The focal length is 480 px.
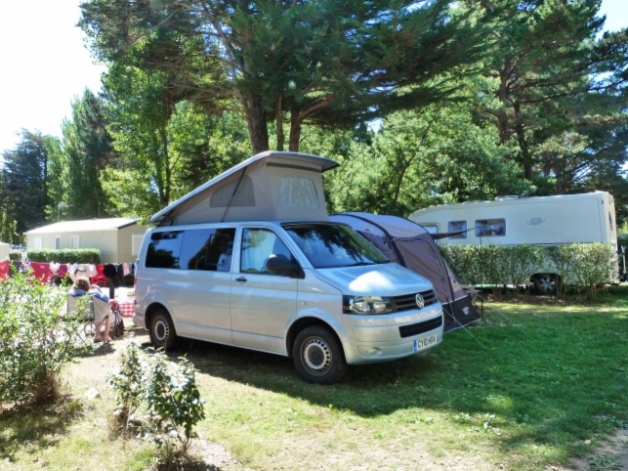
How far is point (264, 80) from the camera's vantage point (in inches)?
385

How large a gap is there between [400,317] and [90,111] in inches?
1674

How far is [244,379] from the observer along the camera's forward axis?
18.6 feet

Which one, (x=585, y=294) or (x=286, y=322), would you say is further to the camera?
(x=585, y=294)

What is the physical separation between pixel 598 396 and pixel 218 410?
3.82 meters

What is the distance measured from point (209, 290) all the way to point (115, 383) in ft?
7.95

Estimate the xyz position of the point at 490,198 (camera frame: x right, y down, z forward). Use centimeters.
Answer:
(683, -142, 1882)

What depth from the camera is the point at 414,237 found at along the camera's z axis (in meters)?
8.45

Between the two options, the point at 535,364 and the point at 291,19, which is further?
the point at 291,19

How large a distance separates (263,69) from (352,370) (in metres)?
6.34

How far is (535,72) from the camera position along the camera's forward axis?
1952 cm

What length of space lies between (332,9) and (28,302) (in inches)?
288

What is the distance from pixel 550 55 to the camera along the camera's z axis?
57.0 feet

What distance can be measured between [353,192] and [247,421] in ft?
53.3

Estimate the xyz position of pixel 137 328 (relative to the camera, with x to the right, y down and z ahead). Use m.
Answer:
(-3.40, 1.79, 9.25)

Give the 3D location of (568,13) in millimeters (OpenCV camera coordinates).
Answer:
(8438, -7360, 16104)

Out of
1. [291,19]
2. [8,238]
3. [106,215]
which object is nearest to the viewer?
[291,19]

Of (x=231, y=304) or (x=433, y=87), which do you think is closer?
(x=231, y=304)

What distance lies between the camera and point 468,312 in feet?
28.9

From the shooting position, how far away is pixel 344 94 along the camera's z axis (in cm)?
949

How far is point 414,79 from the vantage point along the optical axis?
32.9 feet

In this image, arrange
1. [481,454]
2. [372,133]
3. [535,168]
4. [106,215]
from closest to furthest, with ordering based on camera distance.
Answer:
[481,454], [372,133], [535,168], [106,215]

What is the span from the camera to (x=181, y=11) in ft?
35.8
